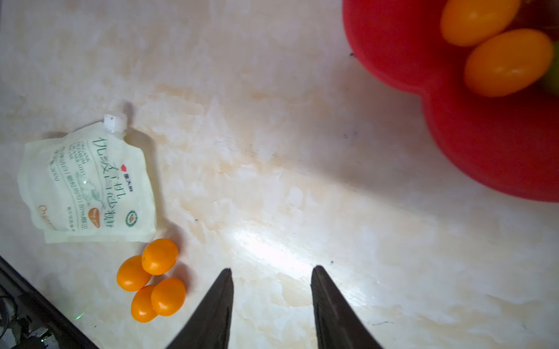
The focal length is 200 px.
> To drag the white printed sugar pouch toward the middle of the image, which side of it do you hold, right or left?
Right
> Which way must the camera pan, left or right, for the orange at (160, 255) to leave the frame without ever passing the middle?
Right
